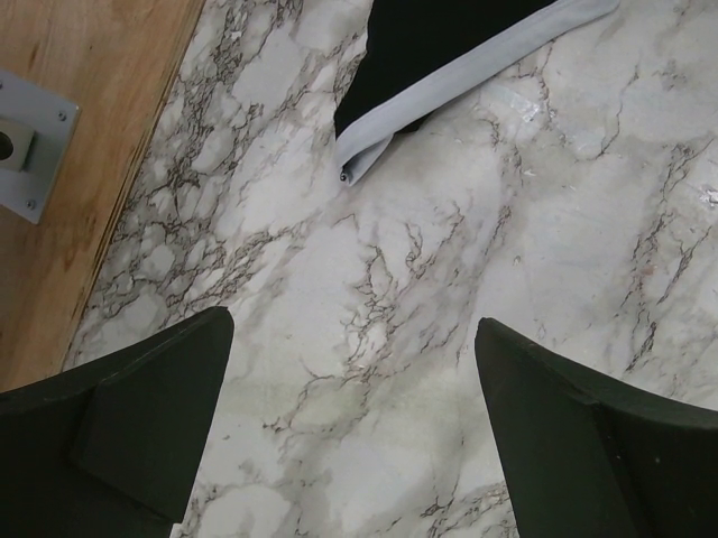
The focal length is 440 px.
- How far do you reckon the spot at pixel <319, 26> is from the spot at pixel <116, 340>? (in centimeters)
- Around 27.8 cm.
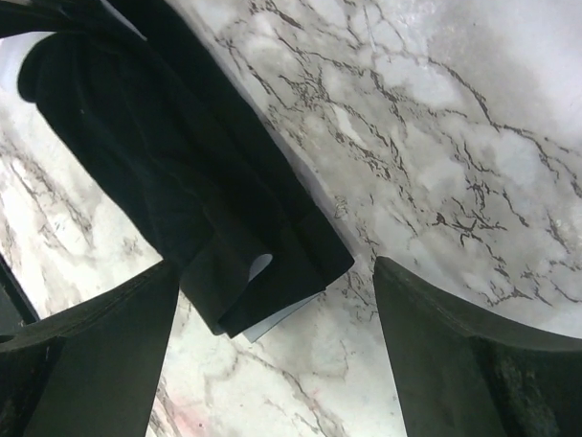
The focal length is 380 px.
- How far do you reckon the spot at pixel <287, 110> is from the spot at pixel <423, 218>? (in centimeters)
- Around 7.6 cm.
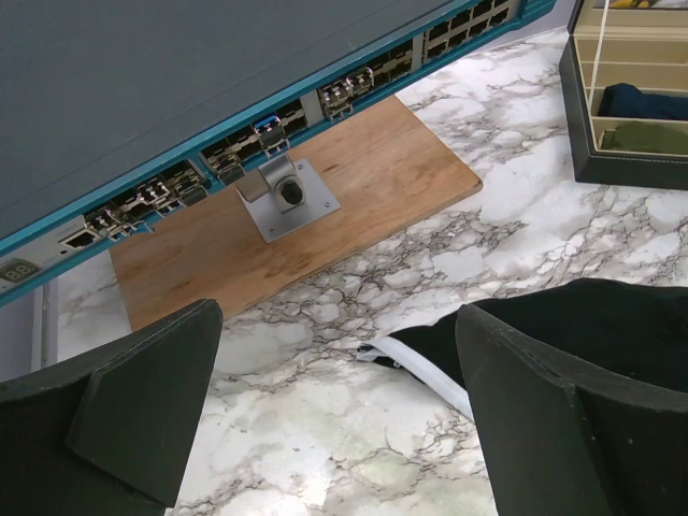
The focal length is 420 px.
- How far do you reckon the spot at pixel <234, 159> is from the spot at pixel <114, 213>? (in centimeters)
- Around 6.9 cm.
